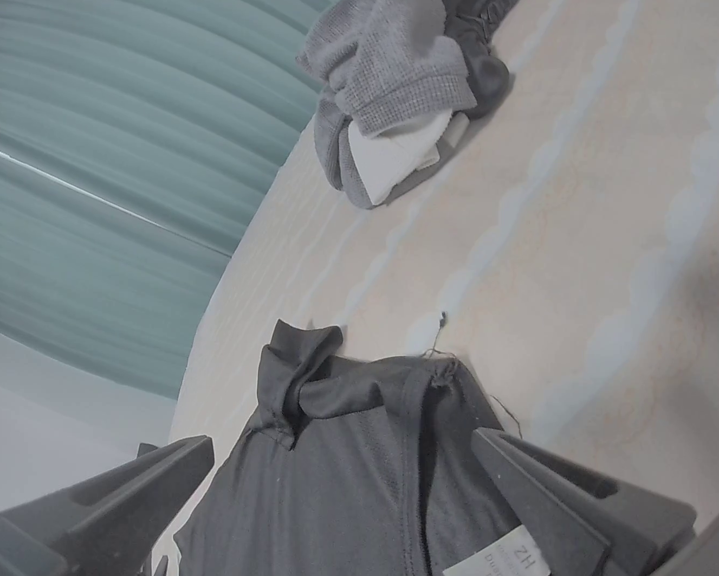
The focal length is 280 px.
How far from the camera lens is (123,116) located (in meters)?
0.947

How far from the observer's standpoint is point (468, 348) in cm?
12.6

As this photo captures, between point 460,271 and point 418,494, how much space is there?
111mm

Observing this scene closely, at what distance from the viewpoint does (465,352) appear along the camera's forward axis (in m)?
0.127

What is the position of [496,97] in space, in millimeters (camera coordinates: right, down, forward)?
(98, -133, 166)

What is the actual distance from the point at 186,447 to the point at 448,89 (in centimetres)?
21.9

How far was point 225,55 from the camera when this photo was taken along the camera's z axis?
0.962m

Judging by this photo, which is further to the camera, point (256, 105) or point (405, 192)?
point (256, 105)

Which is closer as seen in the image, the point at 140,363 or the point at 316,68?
the point at 316,68

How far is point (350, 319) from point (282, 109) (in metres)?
1.353

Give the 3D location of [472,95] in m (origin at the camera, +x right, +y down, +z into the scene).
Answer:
(0.077, -0.128, 0.161)

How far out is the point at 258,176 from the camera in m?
1.337

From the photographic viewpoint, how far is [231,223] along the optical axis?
56.58 inches

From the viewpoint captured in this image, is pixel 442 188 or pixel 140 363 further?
pixel 140 363

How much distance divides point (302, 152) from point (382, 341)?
0.763 m

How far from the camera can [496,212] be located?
0.468ft

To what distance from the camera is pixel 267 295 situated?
1.425 ft

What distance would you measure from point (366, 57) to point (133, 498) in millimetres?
243

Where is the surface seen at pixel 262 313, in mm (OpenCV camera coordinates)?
(-149, 39, 415)

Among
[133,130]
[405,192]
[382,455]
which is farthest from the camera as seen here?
[133,130]

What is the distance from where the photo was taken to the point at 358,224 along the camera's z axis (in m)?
0.267

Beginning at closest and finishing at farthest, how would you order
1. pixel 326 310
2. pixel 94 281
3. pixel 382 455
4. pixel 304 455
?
pixel 382 455, pixel 304 455, pixel 326 310, pixel 94 281

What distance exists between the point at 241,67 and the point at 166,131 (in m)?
0.472
